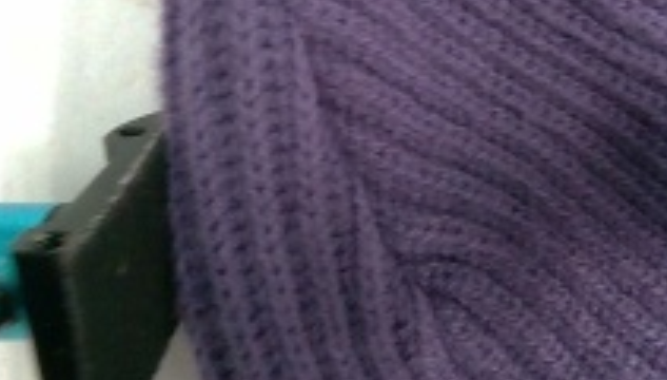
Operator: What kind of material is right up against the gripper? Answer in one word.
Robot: Fabric
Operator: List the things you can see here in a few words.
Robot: Purple knit fabric, black gripper part, teal piece, pale background
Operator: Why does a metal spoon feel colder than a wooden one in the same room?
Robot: Metal conducts heat away from your hand faster than wood does.
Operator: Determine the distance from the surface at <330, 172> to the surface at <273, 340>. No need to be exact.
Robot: 2 centimeters.
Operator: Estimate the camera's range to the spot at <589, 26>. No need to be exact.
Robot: 9 centimeters.
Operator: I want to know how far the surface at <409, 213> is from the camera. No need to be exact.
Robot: 9 centimeters.
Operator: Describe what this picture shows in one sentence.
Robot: A close-up of purple ribbed knit fabric fills most of the view, with a black gripper part and a bit of teal at the left against a pale background.
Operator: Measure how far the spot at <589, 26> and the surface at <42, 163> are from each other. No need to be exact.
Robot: 7 centimeters.
